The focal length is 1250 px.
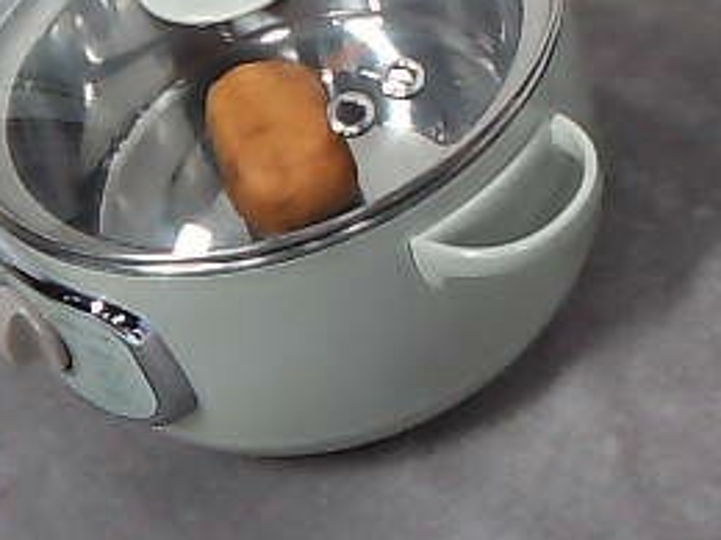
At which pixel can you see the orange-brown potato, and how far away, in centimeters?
(281,148), 48.3 centimeters

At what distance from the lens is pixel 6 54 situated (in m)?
0.511

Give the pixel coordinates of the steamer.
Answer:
(292, 209)

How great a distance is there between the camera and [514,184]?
0.418 m

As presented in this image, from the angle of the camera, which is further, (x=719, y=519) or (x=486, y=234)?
(x=719, y=519)

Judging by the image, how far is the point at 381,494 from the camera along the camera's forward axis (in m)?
0.492

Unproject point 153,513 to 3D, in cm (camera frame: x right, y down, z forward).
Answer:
(-8.1, 9.5, 51.2)

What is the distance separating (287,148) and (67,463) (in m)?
0.165

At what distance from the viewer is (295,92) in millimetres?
500

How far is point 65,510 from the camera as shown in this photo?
0.523m

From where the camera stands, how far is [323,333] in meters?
0.422

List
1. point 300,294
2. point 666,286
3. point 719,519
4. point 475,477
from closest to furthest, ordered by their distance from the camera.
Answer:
1. point 300,294
2. point 719,519
3. point 475,477
4. point 666,286

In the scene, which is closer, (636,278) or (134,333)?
(134,333)

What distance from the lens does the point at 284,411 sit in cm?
45.2

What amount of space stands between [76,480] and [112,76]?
0.171 metres

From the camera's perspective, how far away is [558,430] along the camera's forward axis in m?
0.491

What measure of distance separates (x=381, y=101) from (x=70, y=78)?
140 mm

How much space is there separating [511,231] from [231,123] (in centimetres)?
13.5

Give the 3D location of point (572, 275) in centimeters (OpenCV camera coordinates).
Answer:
(8.0, 0.2, 47.2)
